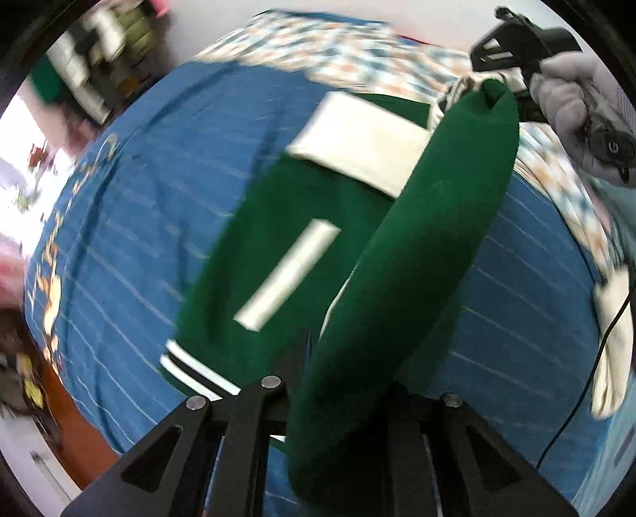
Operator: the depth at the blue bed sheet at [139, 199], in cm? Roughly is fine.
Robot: 33 centimeters
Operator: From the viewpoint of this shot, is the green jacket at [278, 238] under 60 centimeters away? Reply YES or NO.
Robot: YES
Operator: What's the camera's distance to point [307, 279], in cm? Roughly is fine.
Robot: 28 centimeters
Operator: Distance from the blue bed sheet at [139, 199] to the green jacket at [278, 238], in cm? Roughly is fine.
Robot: 28 centimeters
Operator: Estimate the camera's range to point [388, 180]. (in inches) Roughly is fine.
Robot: 12 inches
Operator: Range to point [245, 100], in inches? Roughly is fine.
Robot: 16 inches
